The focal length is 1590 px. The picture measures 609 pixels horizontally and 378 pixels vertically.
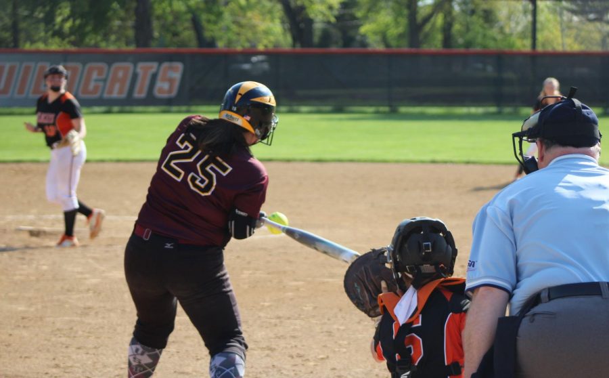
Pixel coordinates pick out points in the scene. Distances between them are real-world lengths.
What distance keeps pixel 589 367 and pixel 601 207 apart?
0.60m

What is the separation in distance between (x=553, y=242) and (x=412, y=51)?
5657cm

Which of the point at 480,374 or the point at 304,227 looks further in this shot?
the point at 304,227

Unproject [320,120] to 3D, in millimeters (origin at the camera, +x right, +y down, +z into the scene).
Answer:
(552, -2382, 55031)

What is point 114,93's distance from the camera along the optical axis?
2411 inches

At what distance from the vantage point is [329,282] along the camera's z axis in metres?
15.4

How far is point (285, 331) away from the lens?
12437mm

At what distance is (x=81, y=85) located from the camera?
60.6 meters

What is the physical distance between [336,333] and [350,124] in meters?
39.3

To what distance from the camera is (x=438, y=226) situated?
6.28m

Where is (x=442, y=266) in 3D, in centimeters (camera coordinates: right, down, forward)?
(54, 30, 624)

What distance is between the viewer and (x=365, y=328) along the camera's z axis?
12.6 meters

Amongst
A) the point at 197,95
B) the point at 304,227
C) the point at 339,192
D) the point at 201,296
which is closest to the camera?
the point at 201,296

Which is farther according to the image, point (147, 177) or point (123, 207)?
point (147, 177)

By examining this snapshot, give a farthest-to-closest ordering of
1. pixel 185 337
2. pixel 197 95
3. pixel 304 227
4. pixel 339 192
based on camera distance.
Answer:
pixel 197 95
pixel 339 192
pixel 304 227
pixel 185 337

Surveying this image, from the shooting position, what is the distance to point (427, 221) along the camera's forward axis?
6242mm

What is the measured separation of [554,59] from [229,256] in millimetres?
44768

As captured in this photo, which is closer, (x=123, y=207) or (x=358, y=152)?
(x=123, y=207)

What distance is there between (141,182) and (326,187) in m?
3.37

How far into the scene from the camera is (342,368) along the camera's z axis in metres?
10.8

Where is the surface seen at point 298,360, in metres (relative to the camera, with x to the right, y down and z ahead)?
(-0.05, 1.20, 11.15)

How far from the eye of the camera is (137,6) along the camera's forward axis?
77937 millimetres

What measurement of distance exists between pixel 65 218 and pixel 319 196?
23.9ft
